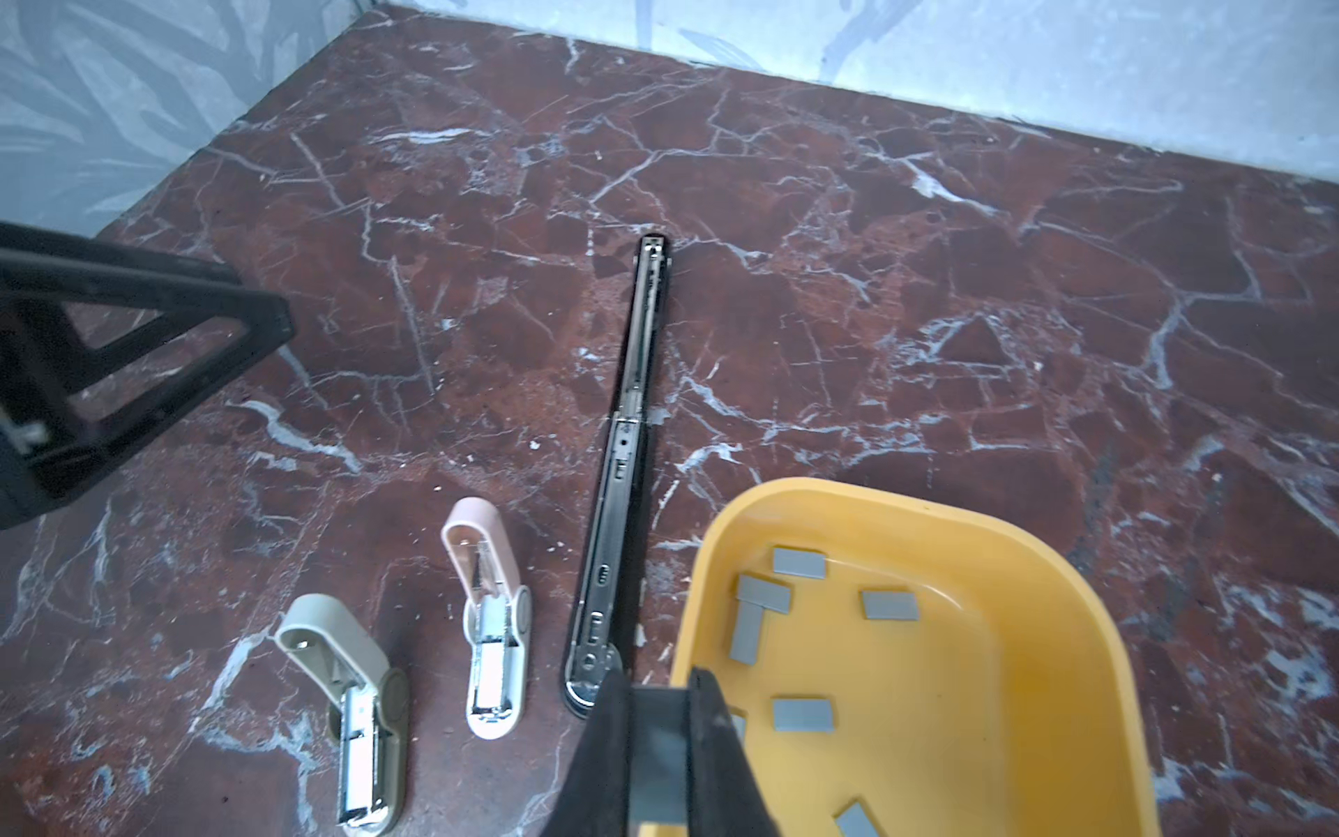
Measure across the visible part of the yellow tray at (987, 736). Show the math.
Actual span: about 16.9 cm
Edge pixels: (675, 657), (1127, 657)
Span in pixels = 1127 - 675 = 452 px
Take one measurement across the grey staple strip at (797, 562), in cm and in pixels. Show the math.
Actual span: about 2.7 cm
Edge pixels: (773, 559), (825, 566)
Span in pixels = sqrt((825 - 773)^2 + (566 - 559)^2) = 52 px
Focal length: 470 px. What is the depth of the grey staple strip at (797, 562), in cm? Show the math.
Depth = focal length * actual span / span in pixels = 470 * 2.7 / 52 = 24.4 cm
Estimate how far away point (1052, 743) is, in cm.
19.6
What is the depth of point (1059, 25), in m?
0.383
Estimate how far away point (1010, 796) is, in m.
0.208
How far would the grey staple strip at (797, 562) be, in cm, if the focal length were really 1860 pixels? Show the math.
Depth = focal length * actual span / span in pixels = 1860 * 2.7 / 52 = 96.6 cm
